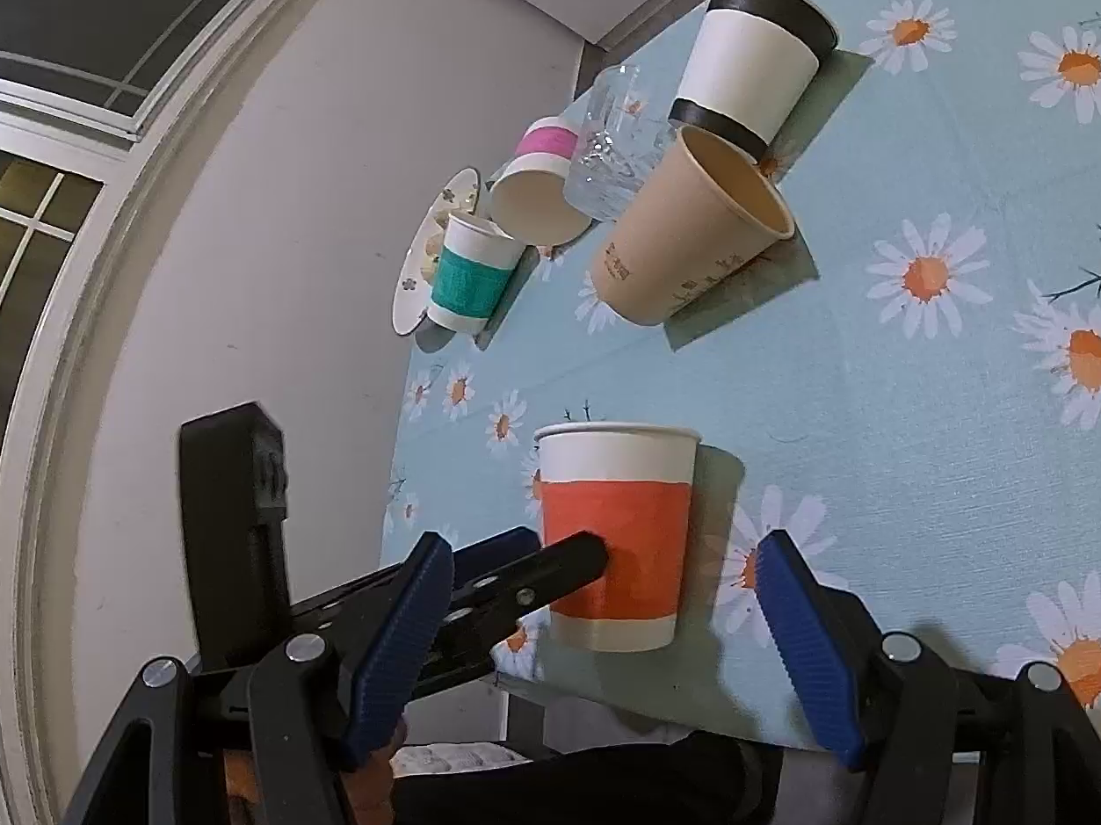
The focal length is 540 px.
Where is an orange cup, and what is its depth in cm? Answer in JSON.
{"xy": [613, 480], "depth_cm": 20.4}
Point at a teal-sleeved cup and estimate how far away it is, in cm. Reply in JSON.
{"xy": [476, 257], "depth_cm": 41.7}
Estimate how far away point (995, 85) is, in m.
0.16
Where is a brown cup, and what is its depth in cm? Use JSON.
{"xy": [706, 210], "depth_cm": 21.0}
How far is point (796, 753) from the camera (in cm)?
53.1
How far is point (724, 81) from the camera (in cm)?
22.5
